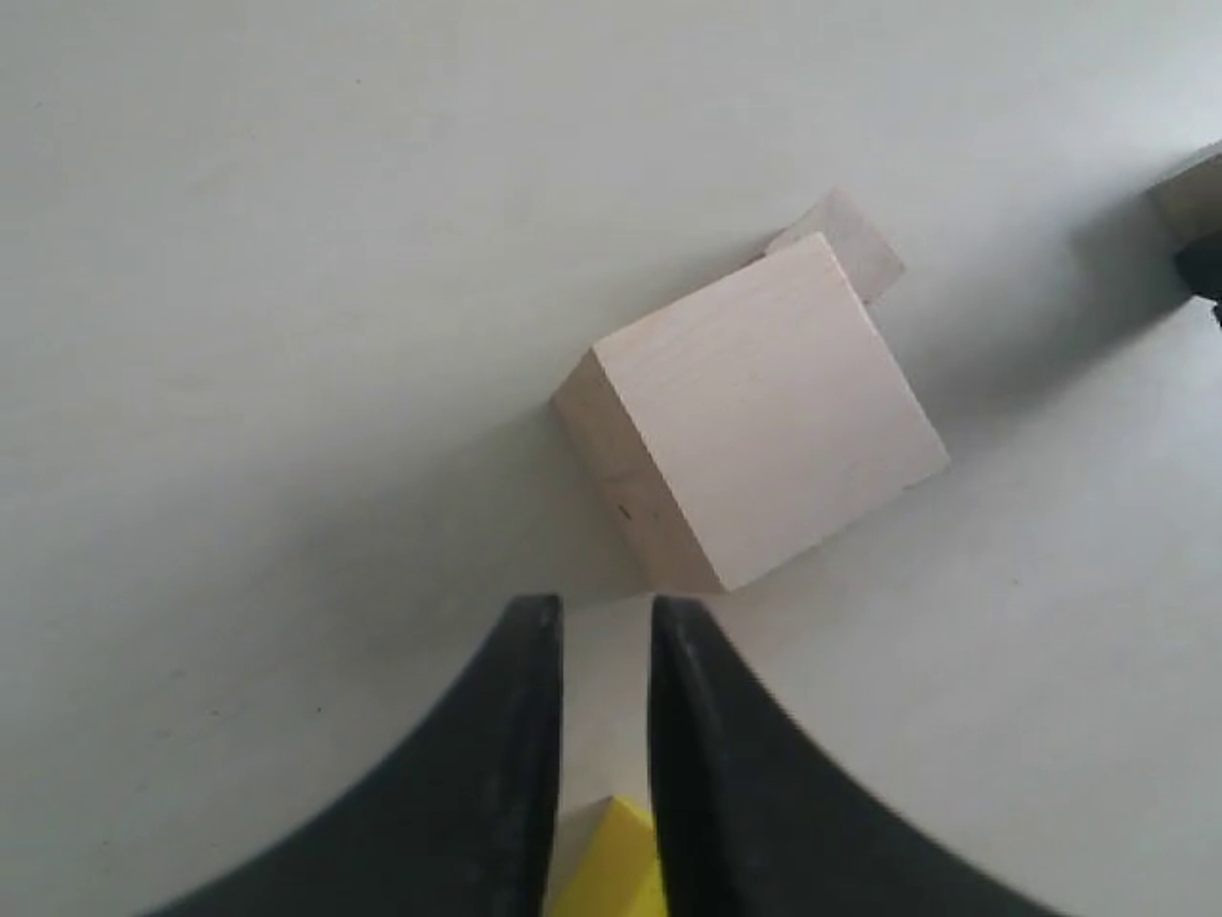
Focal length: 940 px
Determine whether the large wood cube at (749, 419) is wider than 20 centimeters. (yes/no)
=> no
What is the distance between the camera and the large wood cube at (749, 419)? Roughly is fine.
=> Close to 26 centimeters.
